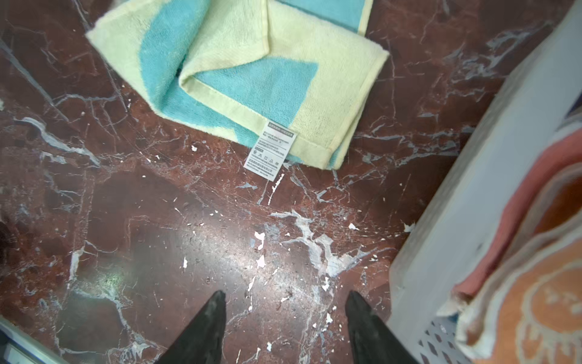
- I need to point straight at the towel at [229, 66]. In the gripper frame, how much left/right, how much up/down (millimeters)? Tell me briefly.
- You'd move 47 mm to the left and 92 mm up.
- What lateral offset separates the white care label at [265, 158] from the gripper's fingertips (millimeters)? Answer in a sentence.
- The horizontal offset in the image from the tool tip to the white care label at [265, 158] is 15 mm to the left.
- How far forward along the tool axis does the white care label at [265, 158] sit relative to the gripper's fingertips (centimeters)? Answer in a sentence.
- In the pointing direction, the distance still to close between the jaws and the white care label at [265, 158] is 11.6 cm.
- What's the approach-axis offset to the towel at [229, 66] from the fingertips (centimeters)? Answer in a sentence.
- Measured along the approach axis, the fingertips are short of the towel at [229, 66] by 14.9 cm.
